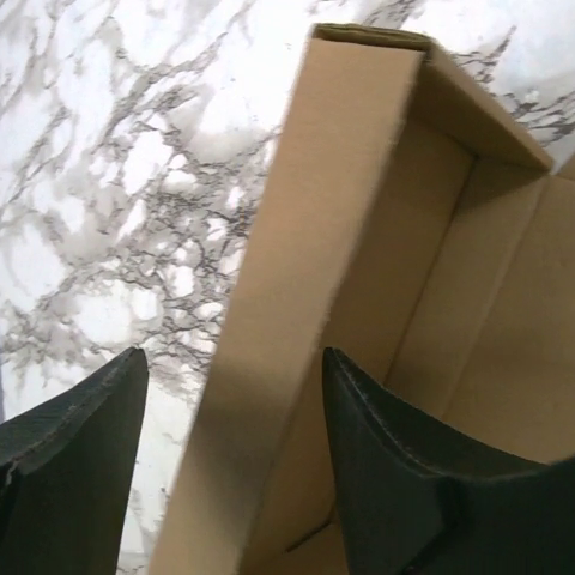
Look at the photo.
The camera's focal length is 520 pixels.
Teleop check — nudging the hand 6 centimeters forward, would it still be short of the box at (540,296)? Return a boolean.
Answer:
False
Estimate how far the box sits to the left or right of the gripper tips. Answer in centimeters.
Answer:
12.0 centimeters right
